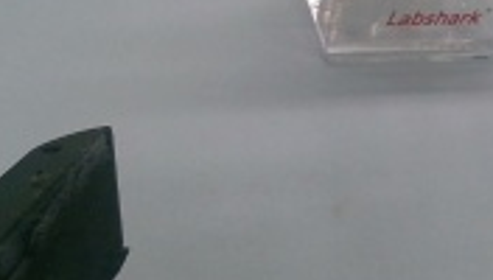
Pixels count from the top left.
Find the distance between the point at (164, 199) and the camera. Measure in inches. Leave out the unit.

7.1

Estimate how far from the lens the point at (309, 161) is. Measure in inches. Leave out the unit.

7.6

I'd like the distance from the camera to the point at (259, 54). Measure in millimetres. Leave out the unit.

228

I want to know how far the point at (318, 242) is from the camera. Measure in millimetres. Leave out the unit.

173

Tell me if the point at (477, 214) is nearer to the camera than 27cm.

yep

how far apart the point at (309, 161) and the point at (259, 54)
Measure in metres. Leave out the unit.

0.054

